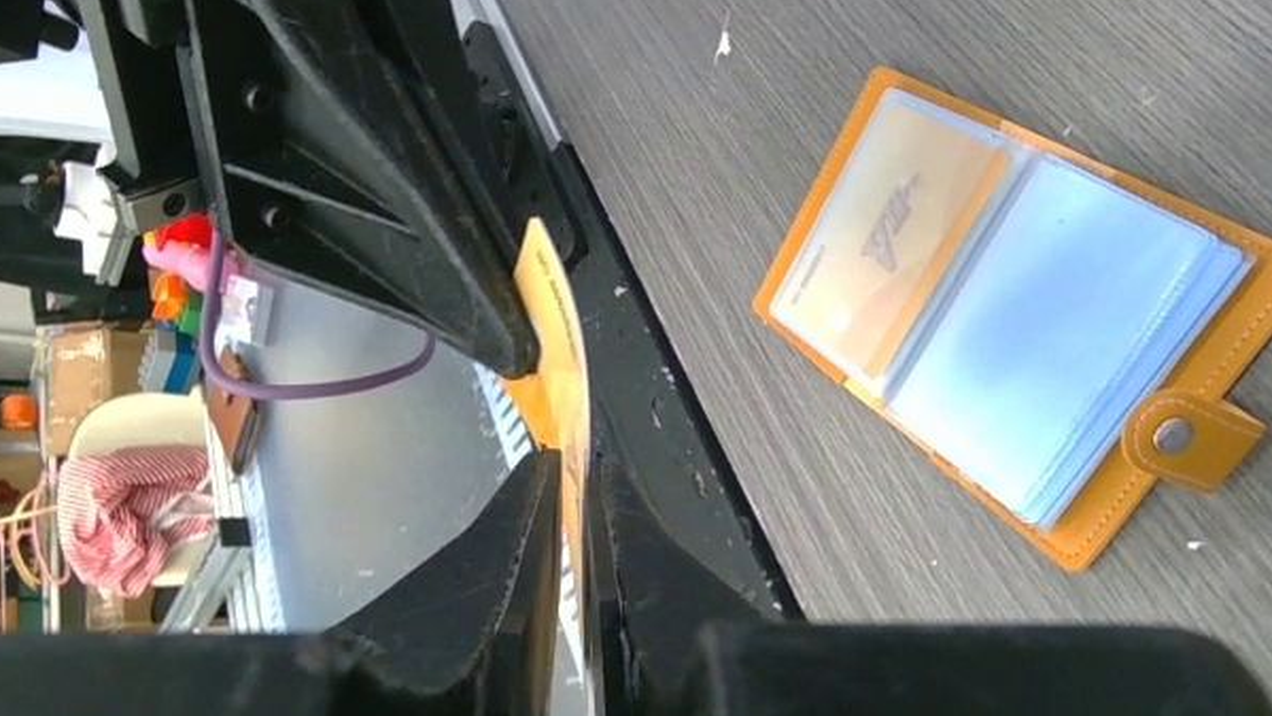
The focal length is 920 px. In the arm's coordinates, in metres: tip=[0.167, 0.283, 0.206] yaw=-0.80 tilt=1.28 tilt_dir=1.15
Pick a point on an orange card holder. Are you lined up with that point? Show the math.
Orange card holder: at (907, 202)
Spot straight below the gripper: (1080, 513)
Error right in the picture ≈ -0.044 m
Error up in the picture ≈ 0.107 m
Picture right, in the arm's axes = (cos(yaw), sin(yaw)) = (cos(-0.80), sin(-0.80)) = (0.697, -0.717)
Picture up, in the arm's axes = (-sin(yaw), cos(yaw)) = (0.717, 0.697)
Move = error right · picture right + error up · picture up = -0.044 · (0.697, -0.717) + 0.107 · (0.717, 0.697) = (0.046, 0.106) m
Target = tip + move = (0.167, 0.283) + (0.046, 0.106) = (0.213, 0.389) m
Length of the move = √(0.046² + 0.106²) = 0.116 m
Lined up (within 0.02 m)? 0.116 ≥ 0.02, so no
